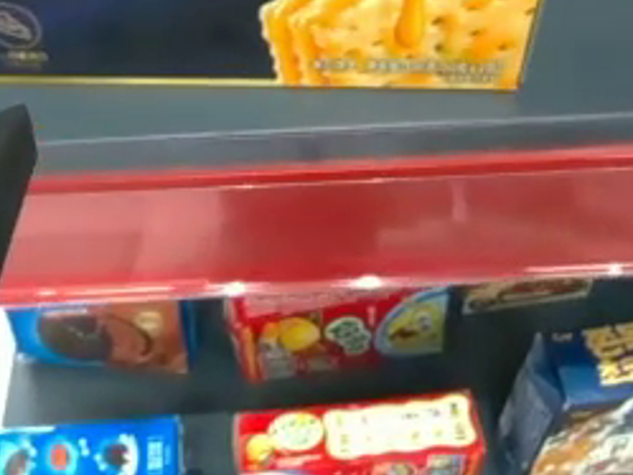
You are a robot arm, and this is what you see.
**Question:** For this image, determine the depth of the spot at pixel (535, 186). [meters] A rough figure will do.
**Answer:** That's 0.23 m.

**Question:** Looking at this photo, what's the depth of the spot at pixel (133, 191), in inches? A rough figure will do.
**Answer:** 9 in, roughly.

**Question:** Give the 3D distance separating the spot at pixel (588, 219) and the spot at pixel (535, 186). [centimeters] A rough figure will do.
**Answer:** Somewhere around 2 cm.

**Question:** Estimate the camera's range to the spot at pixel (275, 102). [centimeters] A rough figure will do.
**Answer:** Approximately 23 cm.

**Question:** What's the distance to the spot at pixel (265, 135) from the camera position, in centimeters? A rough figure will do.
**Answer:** Looks like 22 cm.

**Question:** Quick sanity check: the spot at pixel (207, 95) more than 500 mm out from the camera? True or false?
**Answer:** false

